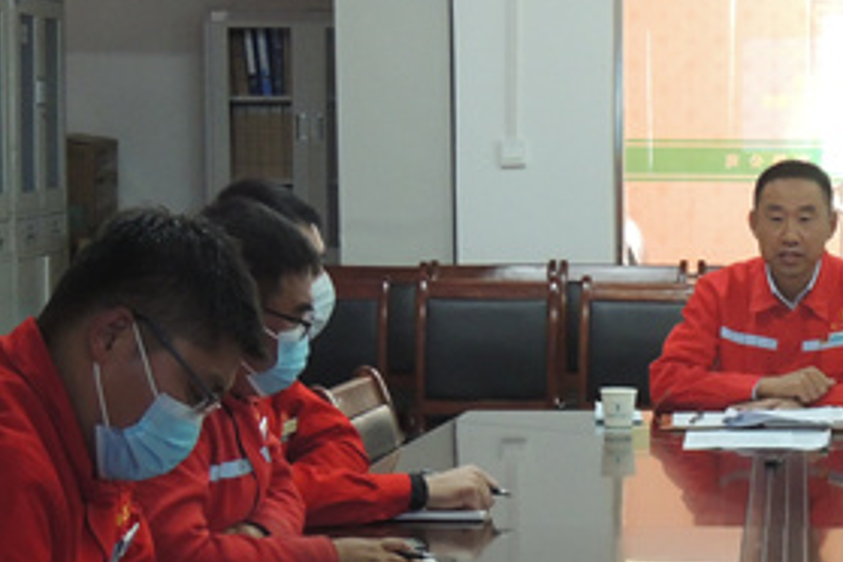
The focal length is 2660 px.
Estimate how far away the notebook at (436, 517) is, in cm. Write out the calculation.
Opposite edges: (392, 519), (491, 517)
Actual size: about 16.8 cm
Size in the image = sqrt((491 - 392)^2 + (519 - 517)^2) = 99 px
Distance from the camera = focal length * actual size / size in the image = 2660 * 16.8 / 99 = 451.4 cm
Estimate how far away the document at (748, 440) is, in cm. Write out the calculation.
Opposite edges: (683, 441), (831, 441)
Actual size: about 30.1 cm
Size in the image = 831 - 683 = 148 px
Distance from the camera = focal length * actual size / size in the image = 2660 * 30.1 / 148 = 541.0 cm
